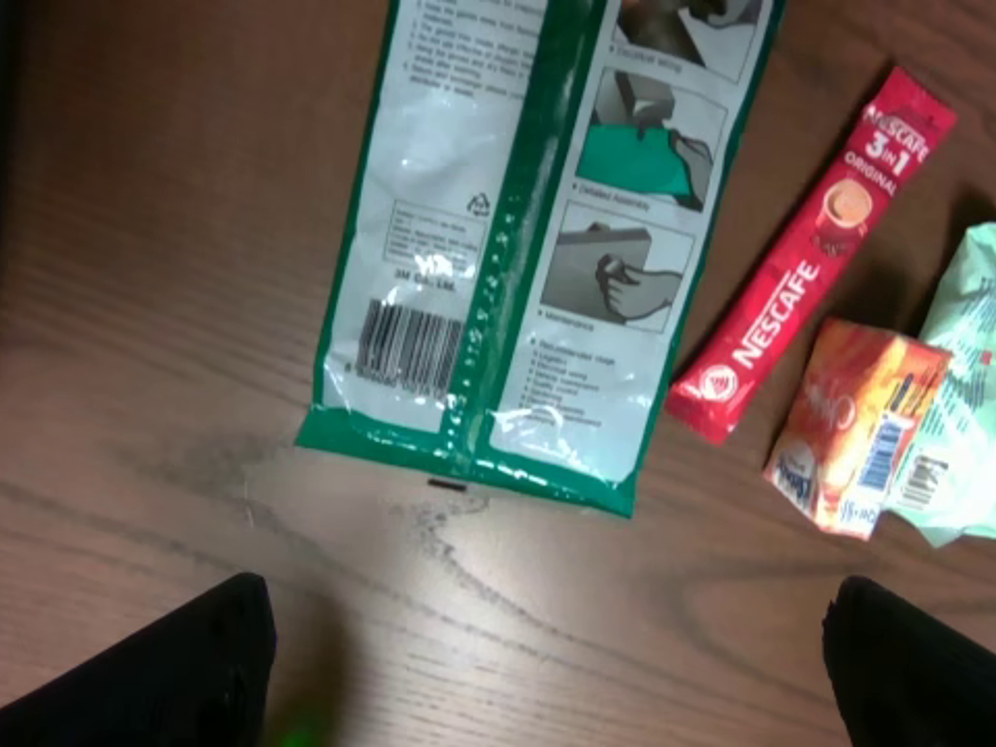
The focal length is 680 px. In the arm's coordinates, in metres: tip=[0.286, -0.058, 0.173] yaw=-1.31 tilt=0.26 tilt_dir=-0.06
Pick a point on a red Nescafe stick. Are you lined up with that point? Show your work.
Red Nescafe stick: pixel (905, 123)
Where the gripper would land: (507, 371)
Error right in the picture ~ 0.149 m
Error up in the picture ~ 0.094 m
Picture right, in the arm's axes = (cos(yaw), sin(yaw)) = (cos(-1.31), sin(-1.31)) = (0.258, -0.966)
Picture up, in the arm's axes = (-sin(yaw), cos(yaw)) = (0.966, 0.258)
Move = error right * picture right + error up * picture up = 0.149 * (0.258, -0.966) + 0.094 * (0.966, 0.258) = (0.129, -0.120) m
Target = tip + move = (0.286, -0.058) + (0.129, -0.120) = (0.415, -0.178) m
Length of the move = sqrt(0.129**2 + (-0.120)**2) = 0.176 m
Lined up (within 0.02 m)? 0.176 >= 0.02, so no
